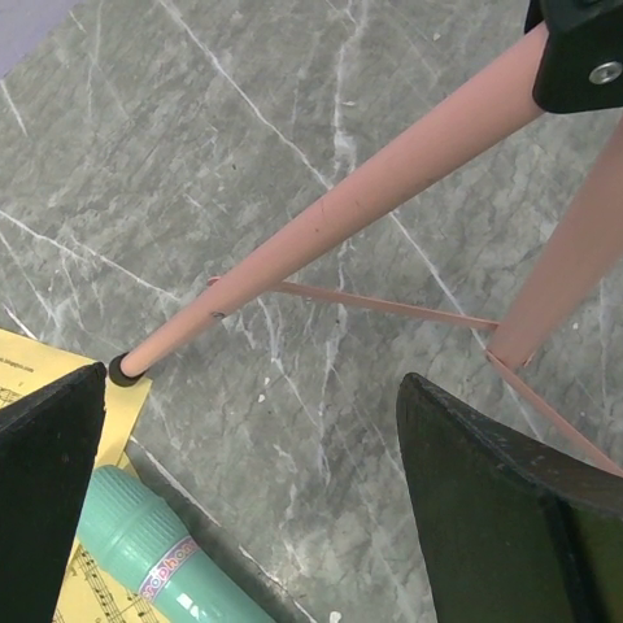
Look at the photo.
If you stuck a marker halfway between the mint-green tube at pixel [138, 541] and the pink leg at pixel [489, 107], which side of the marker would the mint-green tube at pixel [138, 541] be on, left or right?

left

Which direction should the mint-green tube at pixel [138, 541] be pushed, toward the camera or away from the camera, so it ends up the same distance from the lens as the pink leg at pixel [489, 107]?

toward the camera

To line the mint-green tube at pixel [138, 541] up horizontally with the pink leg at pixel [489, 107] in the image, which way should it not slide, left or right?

left

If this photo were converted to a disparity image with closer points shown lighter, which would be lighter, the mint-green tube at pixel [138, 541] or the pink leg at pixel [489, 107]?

the pink leg

